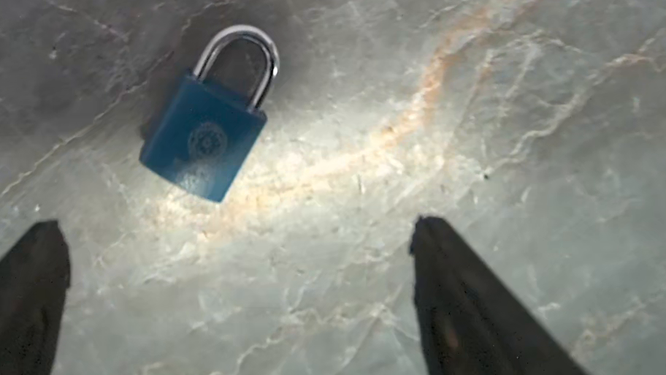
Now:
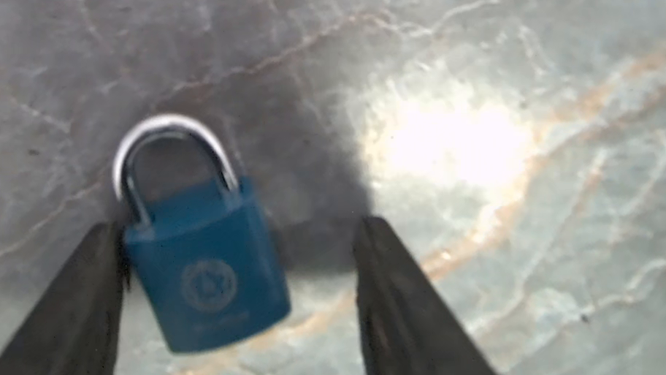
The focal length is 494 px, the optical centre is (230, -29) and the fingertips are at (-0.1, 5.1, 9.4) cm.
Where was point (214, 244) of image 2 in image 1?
[220, 112]
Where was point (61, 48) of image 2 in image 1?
out of view
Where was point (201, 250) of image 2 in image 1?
[212, 113]
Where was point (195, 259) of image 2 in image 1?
[206, 118]
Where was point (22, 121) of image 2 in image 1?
[93, 33]
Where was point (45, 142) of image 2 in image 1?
[109, 49]
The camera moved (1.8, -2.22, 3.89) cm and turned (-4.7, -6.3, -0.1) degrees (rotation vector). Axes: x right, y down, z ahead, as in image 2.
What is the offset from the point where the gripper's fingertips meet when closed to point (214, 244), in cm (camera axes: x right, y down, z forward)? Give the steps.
Match in image 1: (220, 112)
Lens distortion: small
Without the rotation = (220, 112) rotated by (4.7, 6.3, 0.1) degrees = (274, 70)
Shift in y = 70 - 244 = -174 px
Pixels from centre = 70 - (-29) = 99 px
Depth = (focal length × move down - pixels from centre × move ahead) / shift = (494 × (-2.22) - 99 × 3.89) / (-174) = (-1096.68 - 385.11) / (-174) = -1481.79 / (-174) = 8.5 cm
Right of the camera ≈ -0.3 cm
Down from the camera ≈ 4.4 cm
From the fingertips = (right, down, depth) - fingertips = (-0.3, 4.4, 8.5) - (-0.1, 5.1, 9.4) = (-0.2, -0.7, -0.9) cm
Between the fingers? maybe
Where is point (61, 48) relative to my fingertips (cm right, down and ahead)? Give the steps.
Match in image 1: out of view, so can't triangulate
Depth by eye ≈ 9.0 cm
Right of the camera = (x - centre x) × depth / focal length = (61 - 230) × 9.0 / 494 = -3.1 cm
Down from the camera = (y - centre y) × depth / focal length = (48 - (-29)) × 9.0 / 494 = 1.4 cm
From the fingertips = (right, down, depth) - fingertips = (-3.1, 1.4, 9.0) - (-0.1, 5.1, 9.4) = (-3.0, -3.7, -0.4) cm
Between the fingers? no
